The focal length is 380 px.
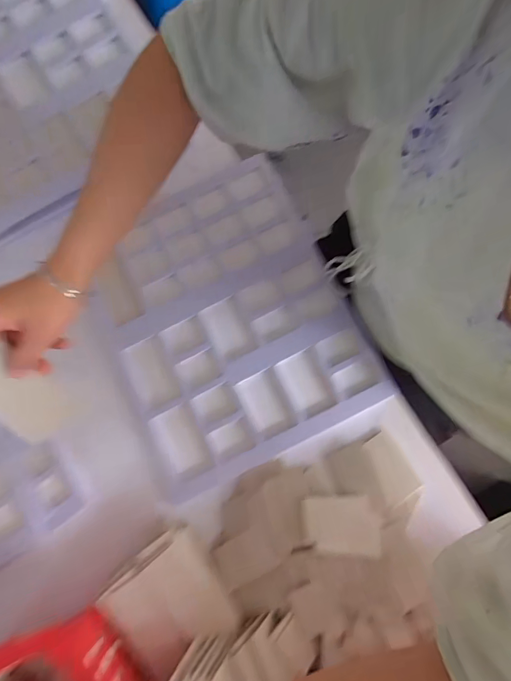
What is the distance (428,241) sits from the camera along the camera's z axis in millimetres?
299

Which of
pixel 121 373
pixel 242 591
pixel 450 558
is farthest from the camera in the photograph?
pixel 121 373

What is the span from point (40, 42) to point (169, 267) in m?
0.39

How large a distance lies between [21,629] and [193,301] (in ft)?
1.63

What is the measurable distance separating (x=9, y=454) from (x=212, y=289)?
370 mm

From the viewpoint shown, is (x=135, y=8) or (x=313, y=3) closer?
(x=313, y=3)

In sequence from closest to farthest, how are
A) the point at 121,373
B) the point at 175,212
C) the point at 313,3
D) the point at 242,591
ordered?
the point at 313,3 → the point at 242,591 → the point at 121,373 → the point at 175,212

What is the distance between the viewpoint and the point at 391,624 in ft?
1.51

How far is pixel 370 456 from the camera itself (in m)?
0.53

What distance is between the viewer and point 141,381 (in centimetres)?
55.1

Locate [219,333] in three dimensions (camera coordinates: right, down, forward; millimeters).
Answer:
(-54, -10, 569)

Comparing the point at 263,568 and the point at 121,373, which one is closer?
the point at 263,568

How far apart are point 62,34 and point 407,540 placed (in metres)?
0.89

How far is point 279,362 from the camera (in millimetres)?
558

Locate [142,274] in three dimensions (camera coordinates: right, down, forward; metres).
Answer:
(-0.173, -0.101, 0.587)

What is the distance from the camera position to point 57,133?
1.872 ft

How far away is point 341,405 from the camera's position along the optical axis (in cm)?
54.8

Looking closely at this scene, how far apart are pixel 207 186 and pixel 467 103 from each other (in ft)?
1.47

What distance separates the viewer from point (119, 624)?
463mm

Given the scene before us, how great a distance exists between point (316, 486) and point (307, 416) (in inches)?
3.70

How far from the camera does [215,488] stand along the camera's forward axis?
1.742 ft

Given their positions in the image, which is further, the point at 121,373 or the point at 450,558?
the point at 121,373

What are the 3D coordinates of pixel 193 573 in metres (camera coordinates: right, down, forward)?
(-0.082, 0.306, 0.505)
